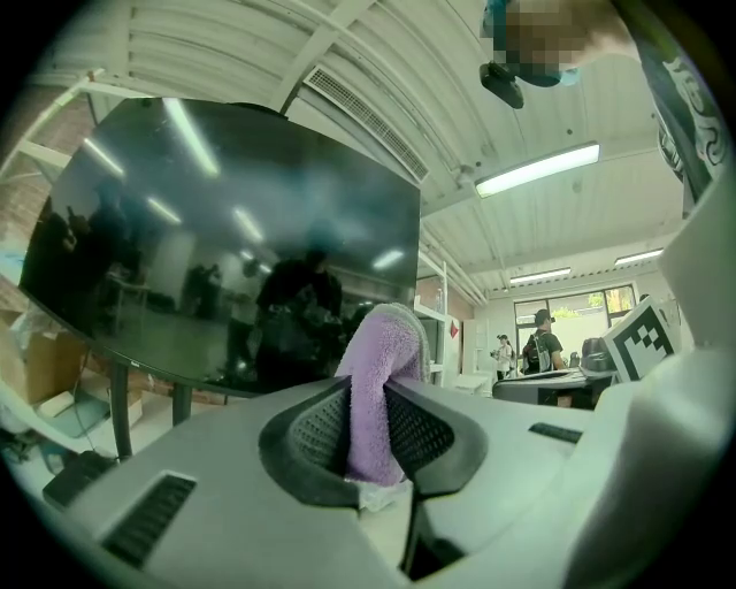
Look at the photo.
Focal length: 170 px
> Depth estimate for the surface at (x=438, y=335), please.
171.1 centimeters
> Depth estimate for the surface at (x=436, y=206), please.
206.9 centimeters
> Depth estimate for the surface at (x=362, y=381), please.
9.7 centimeters
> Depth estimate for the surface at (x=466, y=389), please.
206.9 centimeters
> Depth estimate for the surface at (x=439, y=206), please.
203.8 centimeters
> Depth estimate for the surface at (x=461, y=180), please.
132.8 centimeters
